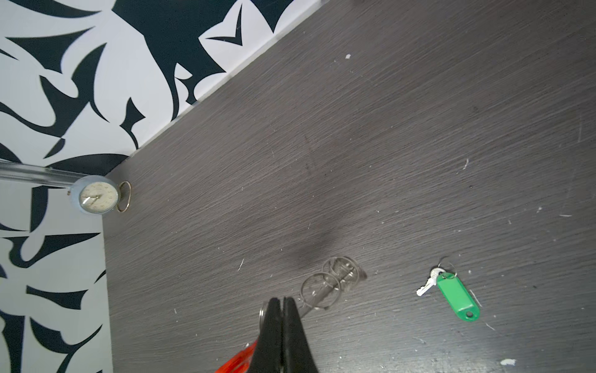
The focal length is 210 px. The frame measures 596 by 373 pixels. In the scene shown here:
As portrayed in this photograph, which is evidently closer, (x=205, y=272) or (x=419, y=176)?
(x=419, y=176)

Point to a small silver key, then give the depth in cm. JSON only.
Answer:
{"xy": [426, 286], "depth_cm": 24.2}

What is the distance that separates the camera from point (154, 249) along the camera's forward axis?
46.9 centimetres

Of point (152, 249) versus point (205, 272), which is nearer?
point (205, 272)

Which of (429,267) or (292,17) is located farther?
(292,17)

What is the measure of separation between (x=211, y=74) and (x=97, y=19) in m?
0.182

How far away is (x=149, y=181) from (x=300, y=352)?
0.556 metres

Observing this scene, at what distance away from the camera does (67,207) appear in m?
0.581

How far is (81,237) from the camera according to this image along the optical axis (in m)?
0.583

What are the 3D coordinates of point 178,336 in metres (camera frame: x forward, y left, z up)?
(0.409, 0.209, -0.271)

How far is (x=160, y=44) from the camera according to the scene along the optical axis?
1.214 ft

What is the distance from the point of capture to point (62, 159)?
53.8 centimetres

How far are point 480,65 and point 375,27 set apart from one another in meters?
0.144

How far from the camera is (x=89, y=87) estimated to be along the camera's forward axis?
0.399 meters

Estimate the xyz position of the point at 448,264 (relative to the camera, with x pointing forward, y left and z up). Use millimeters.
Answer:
(237, -187, -81)

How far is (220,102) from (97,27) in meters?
0.202

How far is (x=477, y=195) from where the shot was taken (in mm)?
233

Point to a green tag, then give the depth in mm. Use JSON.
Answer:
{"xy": [458, 300], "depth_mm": 228}

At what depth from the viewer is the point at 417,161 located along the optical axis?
0.262 meters
